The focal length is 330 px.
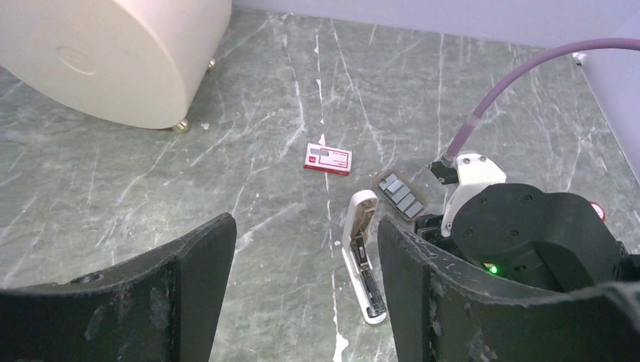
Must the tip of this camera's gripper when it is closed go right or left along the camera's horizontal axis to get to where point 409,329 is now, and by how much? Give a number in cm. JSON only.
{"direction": "right", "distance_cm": 3.4}

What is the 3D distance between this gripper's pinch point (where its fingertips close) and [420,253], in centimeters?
6.3

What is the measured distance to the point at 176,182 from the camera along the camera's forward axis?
17.40 inches

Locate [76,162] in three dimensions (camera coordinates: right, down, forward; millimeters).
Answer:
(-322, -27, 427)

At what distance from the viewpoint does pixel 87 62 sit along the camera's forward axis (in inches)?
13.37

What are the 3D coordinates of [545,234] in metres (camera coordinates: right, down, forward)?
(0.118, 0.027, 0.168)

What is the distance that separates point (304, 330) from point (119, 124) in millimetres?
382

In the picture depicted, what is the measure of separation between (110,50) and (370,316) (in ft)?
1.35

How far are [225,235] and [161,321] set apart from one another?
0.05 metres

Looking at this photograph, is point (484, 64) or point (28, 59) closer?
point (28, 59)

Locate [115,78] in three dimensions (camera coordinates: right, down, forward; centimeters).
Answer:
(-22.6, -11.6, 35.7)

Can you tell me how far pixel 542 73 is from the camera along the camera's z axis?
693 mm

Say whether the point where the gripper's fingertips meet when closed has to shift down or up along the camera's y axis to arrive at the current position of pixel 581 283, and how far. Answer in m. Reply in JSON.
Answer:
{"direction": "down", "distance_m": 0.035}

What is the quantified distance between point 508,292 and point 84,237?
18.16 inches

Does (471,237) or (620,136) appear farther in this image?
(620,136)

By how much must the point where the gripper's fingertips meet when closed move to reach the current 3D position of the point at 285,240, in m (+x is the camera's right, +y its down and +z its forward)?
(-0.039, 0.059, 0.287)

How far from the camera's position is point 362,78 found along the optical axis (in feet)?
1.93

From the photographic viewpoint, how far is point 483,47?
27.22 inches

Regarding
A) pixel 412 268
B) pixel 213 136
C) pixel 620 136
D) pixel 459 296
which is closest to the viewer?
pixel 459 296

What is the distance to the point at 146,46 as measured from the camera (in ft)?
0.99

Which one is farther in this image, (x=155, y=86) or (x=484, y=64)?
(x=484, y=64)

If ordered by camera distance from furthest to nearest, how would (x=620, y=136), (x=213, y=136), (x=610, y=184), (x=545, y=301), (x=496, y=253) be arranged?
(x=620, y=136) > (x=610, y=184) > (x=213, y=136) > (x=496, y=253) > (x=545, y=301)

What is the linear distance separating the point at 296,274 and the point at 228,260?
11.61 inches

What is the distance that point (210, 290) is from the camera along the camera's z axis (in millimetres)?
116

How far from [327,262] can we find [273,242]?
7.6 cm

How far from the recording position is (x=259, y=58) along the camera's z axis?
562 millimetres

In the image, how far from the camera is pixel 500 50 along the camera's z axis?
698 mm
